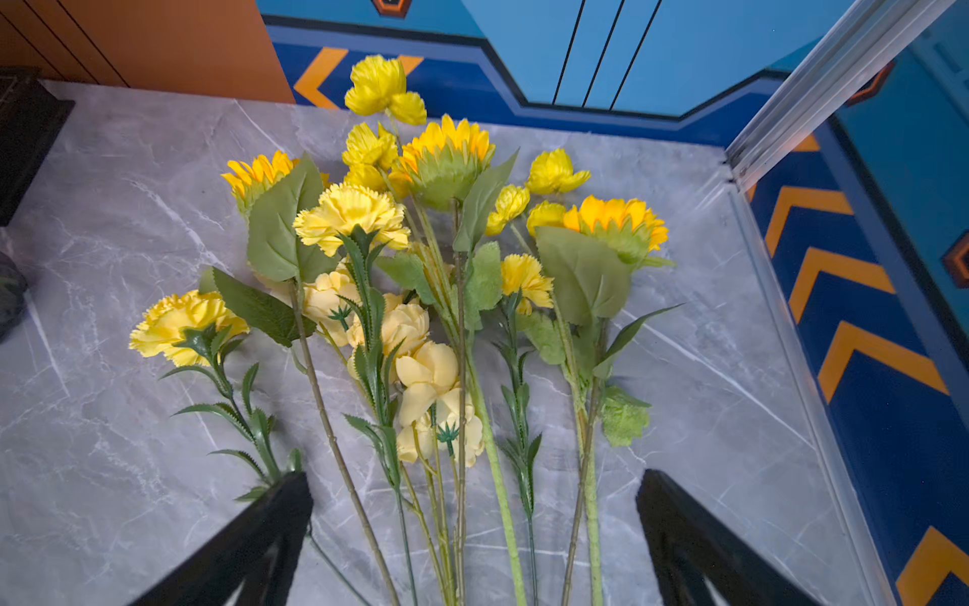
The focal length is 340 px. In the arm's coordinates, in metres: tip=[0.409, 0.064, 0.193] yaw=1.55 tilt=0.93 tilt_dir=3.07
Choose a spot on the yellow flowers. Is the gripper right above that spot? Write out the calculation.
Yellow flowers: pixel (419, 263)
Spot straight below the gripper: (458, 483)
Gap right in the picture ≈ -0.038 m
Gap up in the picture ≈ 0.152 m
Picture right, in the arm's axes = (cos(yaw), sin(yaw)) = (cos(1.55), sin(1.55)) = (0.021, 1.000)
Picture up, in the arm's axes = (-sin(yaw), cos(yaw)) = (-1.000, 0.021)
Move = gap right · picture right + gap up · picture up = -0.038 · (0.021, 1.000) + 0.152 · (-1.000, 0.021) = (-0.153, -0.035) m
Target = tip + move = (0.409, 0.064) + (-0.153, -0.035) = (0.256, 0.029) m
Length of the move = √((-0.153)² + (-0.035)²) = 0.157 m
Lined up (within 0.02 m)? 0.157 ≥ 0.02, so no
